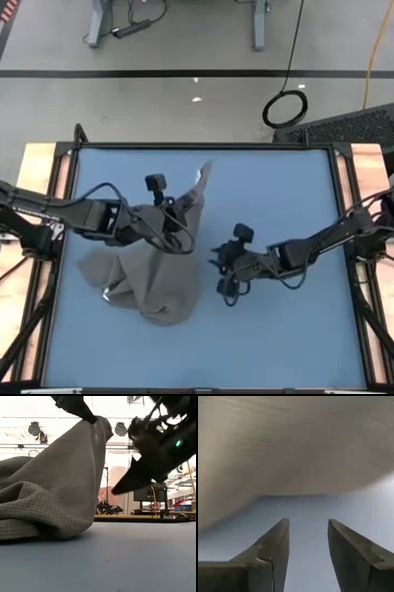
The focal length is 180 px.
Prompt: For this image, is the spot at pixel (x=354, y=550) less than 160 millimeters away from the camera? Return JSON.
Response: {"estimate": true}

Prompt: Would you say the spot at pixel (x=380, y=512) sits under 300 millimeters away from the camera? Return JSON.
Response: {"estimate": true}

Prompt: Depth to the spot at pixel (x=259, y=531), please. Answer in mm. Return JSON.
Response: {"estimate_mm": 174}

Prompt: Find the real distance, not the image one, between the spot at pixel (x=354, y=550) and the spot at pixel (x=346, y=574). Answer in mm. Return JSON.
Response: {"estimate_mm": 15}

Prompt: How far away does the spot at pixel (x=273, y=539) sit from the point where this was shot in mm? Return JSON.
Response: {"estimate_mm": 74}

